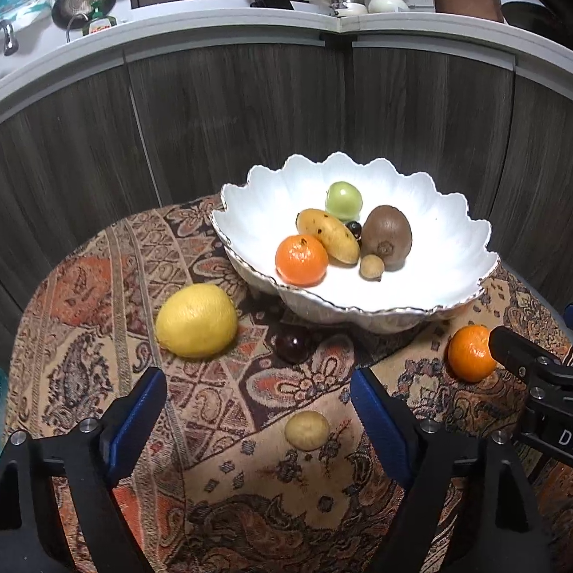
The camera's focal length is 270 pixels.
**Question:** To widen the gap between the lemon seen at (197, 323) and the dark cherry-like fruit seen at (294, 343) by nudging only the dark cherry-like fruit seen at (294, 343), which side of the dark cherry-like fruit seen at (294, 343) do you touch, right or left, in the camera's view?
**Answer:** left

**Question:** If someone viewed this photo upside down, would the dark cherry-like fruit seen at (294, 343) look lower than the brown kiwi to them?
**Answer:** no

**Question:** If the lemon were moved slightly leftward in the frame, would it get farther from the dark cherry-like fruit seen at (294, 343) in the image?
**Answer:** yes

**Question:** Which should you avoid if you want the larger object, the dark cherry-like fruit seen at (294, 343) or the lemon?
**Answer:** the dark cherry-like fruit

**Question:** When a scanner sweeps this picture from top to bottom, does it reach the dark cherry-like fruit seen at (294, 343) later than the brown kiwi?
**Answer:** yes

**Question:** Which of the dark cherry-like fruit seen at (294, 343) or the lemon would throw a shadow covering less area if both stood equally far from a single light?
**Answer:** the dark cherry-like fruit

